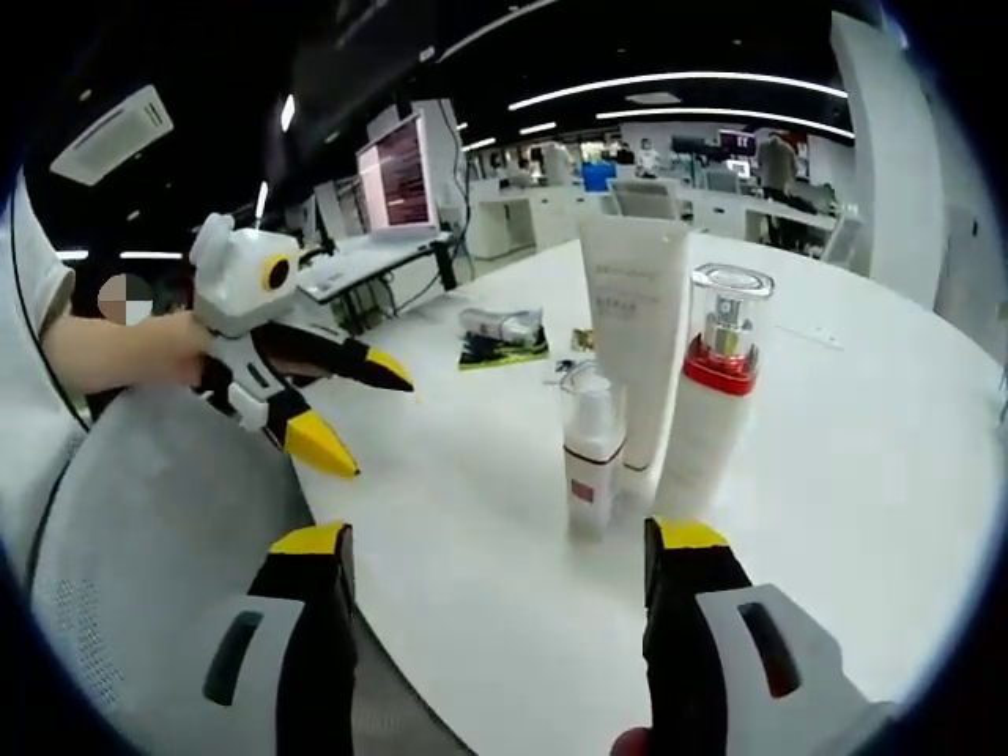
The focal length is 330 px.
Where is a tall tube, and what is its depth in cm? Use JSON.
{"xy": [635, 337], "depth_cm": 16.3}
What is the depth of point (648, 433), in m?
0.19
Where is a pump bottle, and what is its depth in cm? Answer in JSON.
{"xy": [709, 402], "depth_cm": 13.5}
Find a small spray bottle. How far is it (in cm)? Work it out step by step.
Location: (591, 451)
Opposite edges: (564, 450), (623, 447)
Size in the image = √((623 - 564)² + (450 - 447)²) = 59 px
Real size ≈ 3.1 cm
Depth = focal length · real size / size in the image = 330 · 3.1 / 59 = 17.3 cm
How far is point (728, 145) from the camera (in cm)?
303.7
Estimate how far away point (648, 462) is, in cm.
20.5
